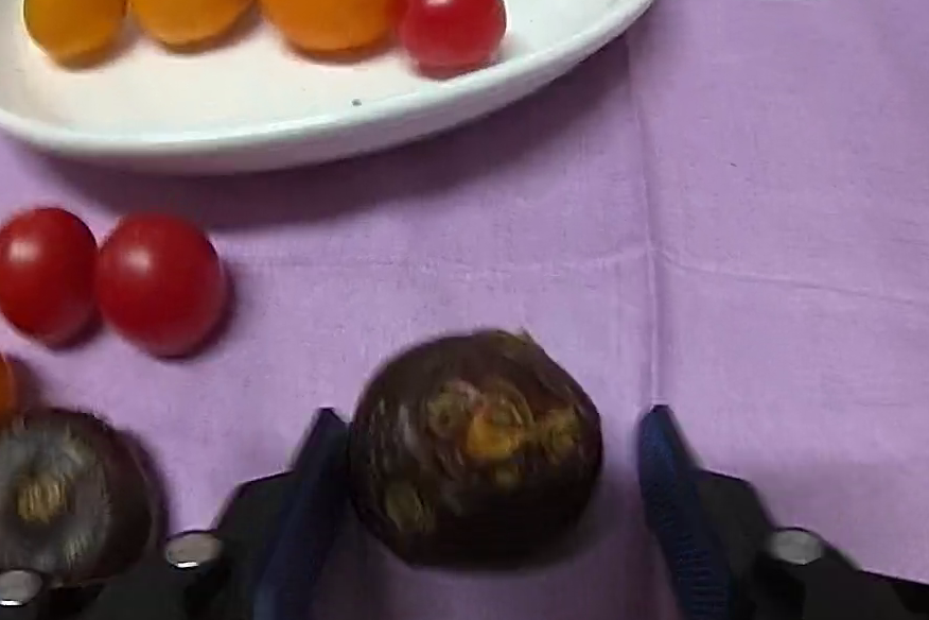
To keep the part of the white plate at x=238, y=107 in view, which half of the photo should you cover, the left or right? right
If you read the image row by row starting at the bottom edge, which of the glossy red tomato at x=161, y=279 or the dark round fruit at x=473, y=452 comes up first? the dark round fruit
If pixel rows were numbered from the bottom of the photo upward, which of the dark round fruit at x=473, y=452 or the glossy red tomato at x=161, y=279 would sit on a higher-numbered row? the glossy red tomato
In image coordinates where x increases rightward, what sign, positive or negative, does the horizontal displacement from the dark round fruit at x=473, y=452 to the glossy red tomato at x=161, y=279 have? negative
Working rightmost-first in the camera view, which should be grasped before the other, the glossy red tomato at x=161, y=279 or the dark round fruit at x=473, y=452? the dark round fruit
